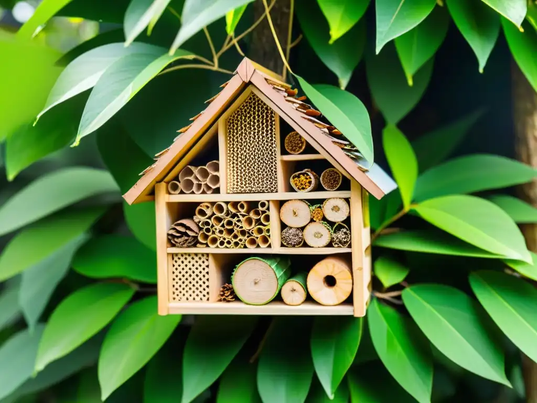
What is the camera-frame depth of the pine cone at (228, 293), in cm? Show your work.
Opposite edges: (227, 283), (227, 302)
Real size parallel to the image plane ≈ 3.0 cm
Apparent size = 302 − 283 = 19 px
Focal length ≈ 460 px
Depth = focal length × real size / apparent size = 460 × 3.0 / 19 = 72.6 cm
